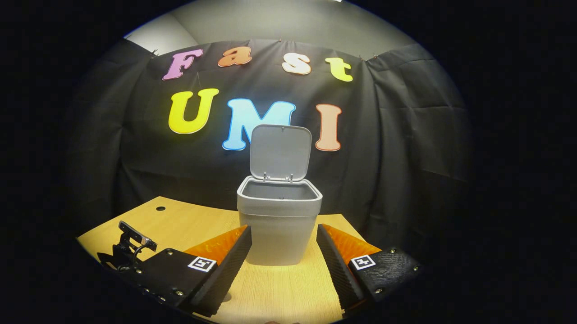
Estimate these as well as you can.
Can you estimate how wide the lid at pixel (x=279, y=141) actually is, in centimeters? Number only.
19.7
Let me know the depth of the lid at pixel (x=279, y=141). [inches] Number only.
17.9
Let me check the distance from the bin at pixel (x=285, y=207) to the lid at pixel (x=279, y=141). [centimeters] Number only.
25.4
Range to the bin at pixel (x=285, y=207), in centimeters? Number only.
28.5
